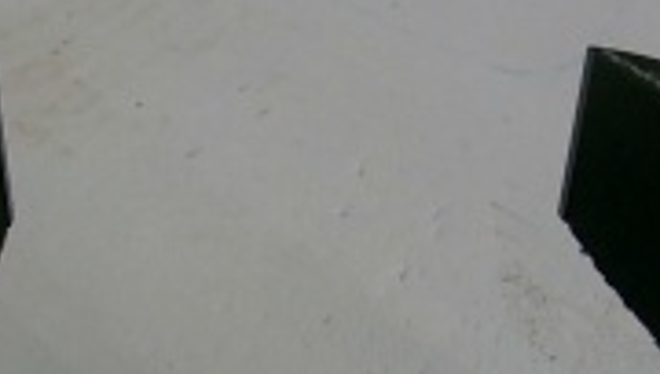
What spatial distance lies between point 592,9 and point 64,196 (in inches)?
9.07

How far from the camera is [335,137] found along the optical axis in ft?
0.907

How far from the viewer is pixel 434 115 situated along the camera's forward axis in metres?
0.289

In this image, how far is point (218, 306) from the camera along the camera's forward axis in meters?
0.224

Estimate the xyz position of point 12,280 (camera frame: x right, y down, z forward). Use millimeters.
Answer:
(-91, 27, 222)

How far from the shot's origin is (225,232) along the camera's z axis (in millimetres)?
242

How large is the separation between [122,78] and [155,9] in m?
0.047

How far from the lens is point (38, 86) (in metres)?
0.279

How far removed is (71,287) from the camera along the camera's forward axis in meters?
0.222

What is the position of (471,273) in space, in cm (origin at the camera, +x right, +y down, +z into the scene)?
(4.0, 2.5, 24.2)

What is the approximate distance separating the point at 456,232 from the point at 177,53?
0.126m

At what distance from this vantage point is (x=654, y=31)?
1.109ft

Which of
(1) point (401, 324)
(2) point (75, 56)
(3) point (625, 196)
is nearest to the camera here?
(3) point (625, 196)

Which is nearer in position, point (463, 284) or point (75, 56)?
point (463, 284)

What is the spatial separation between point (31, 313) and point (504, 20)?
0.220 m

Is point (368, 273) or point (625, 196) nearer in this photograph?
point (625, 196)

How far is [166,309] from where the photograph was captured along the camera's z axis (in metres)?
0.221

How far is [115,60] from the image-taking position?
29.4 cm

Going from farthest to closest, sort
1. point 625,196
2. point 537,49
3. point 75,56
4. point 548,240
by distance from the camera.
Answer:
1. point 537,49
2. point 75,56
3. point 548,240
4. point 625,196

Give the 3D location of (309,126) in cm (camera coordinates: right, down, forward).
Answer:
(-0.8, -2.1, 27.9)

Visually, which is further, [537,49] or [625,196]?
[537,49]

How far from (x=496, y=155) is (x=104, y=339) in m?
0.143

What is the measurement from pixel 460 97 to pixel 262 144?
0.253ft
